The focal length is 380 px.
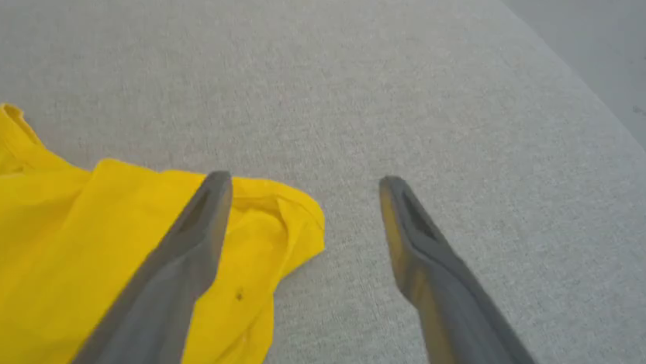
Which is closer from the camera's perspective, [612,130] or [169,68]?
[169,68]

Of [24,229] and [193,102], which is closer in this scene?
[24,229]

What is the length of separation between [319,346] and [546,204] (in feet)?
0.555

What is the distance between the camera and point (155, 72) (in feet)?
0.812

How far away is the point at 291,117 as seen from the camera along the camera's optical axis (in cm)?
24.5

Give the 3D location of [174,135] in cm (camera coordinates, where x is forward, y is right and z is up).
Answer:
(22.1, -8.9, 2.8)

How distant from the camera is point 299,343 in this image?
0.179 m

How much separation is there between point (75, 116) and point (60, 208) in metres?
0.070

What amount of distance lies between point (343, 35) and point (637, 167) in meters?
0.233

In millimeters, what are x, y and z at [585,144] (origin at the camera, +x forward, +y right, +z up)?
(289, 189, 27)

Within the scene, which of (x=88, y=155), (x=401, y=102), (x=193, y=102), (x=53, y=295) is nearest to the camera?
(x=53, y=295)

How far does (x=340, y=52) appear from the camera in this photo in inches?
11.42

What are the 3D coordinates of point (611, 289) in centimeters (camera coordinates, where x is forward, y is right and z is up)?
(23.0, 16.1, -6.0)

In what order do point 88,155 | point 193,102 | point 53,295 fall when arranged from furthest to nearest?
point 193,102
point 88,155
point 53,295

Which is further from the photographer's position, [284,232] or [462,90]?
[462,90]

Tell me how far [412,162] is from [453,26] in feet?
0.554

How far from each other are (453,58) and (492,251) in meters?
0.163

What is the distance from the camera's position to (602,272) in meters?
0.234

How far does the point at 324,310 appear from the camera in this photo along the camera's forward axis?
0.189 m

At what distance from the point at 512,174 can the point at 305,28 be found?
7.30 inches

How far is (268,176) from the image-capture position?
0.717 feet

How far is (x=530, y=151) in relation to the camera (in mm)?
274

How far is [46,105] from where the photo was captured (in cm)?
21.7
